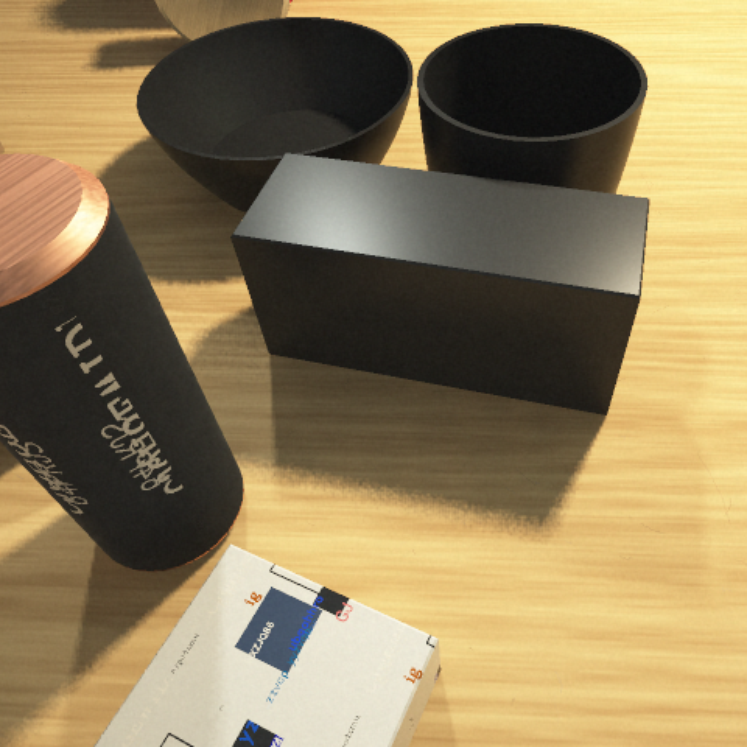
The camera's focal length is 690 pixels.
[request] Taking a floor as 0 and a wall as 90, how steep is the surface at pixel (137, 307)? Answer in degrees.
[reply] 90
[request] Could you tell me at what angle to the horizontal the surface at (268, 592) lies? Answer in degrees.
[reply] 0
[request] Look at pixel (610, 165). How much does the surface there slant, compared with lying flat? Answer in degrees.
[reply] 85
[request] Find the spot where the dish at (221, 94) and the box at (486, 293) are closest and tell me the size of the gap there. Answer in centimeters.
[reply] 2.1
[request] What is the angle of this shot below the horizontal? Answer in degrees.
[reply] 51
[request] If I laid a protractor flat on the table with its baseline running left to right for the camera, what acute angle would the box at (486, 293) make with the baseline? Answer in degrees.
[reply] 17
